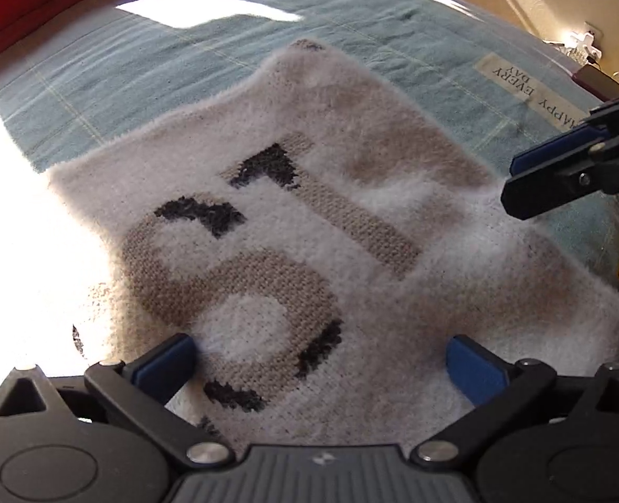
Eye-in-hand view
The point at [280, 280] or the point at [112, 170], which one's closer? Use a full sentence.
Looking at the point at [112, 170] and the point at [280, 280], what sits nearer the lens is the point at [280, 280].
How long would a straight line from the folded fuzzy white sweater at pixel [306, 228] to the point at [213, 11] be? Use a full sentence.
The folded fuzzy white sweater at pixel [306, 228] and the point at [213, 11] are 44 cm apart.
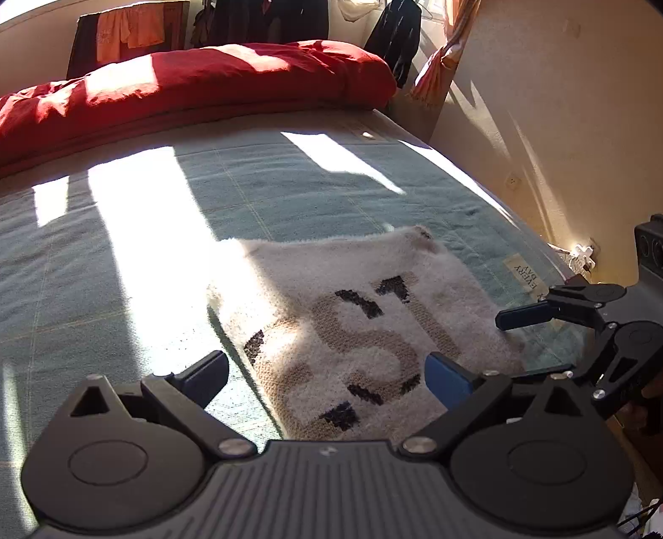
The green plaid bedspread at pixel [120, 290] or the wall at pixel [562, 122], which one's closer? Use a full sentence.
Looking at the wall at pixel [562, 122] and the green plaid bedspread at pixel [120, 290], what sits nearer the lens is the green plaid bedspread.
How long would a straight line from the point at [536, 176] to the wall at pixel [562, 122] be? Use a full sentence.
The point at [536, 176] and the wall at pixel [562, 122] are 35 cm apart.
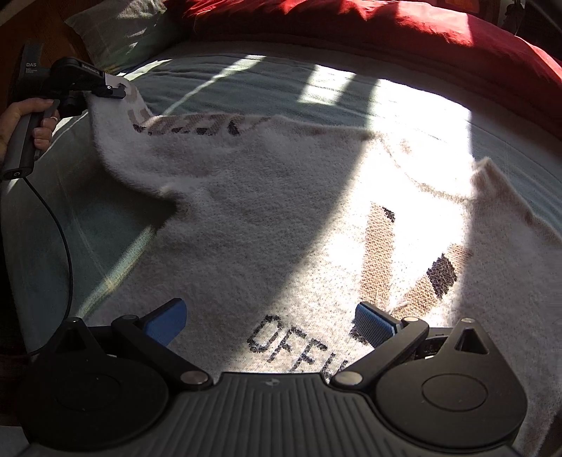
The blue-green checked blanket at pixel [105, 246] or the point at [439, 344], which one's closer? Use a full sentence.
Looking at the point at [439, 344] and the blue-green checked blanket at pixel [105, 246], what sits nearer the lens is the point at [439, 344].
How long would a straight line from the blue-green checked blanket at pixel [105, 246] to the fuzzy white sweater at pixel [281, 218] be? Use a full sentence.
The blue-green checked blanket at pixel [105, 246] and the fuzzy white sweater at pixel [281, 218] are 21 cm apart.
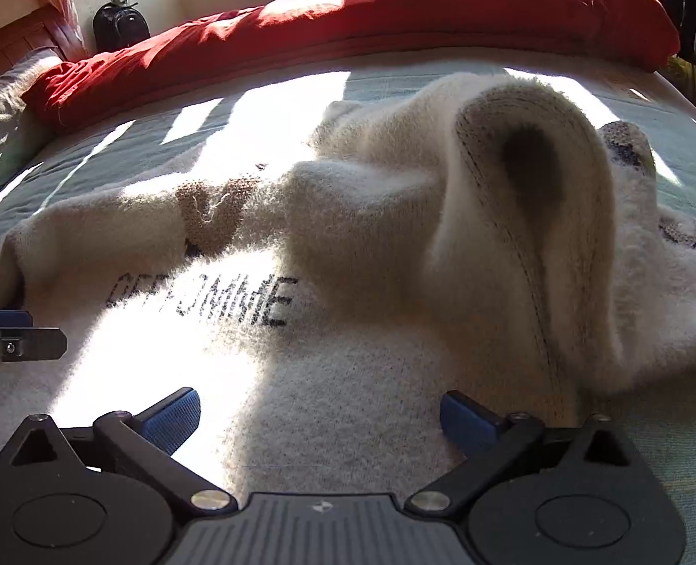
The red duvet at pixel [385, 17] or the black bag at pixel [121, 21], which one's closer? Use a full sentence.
Looking at the black bag at pixel [121, 21] and the red duvet at pixel [385, 17], what sits nearer the lens is the red duvet.
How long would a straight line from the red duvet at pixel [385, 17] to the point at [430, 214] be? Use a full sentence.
The red duvet at pixel [385, 17] and the point at [430, 214] are 59 cm apart.
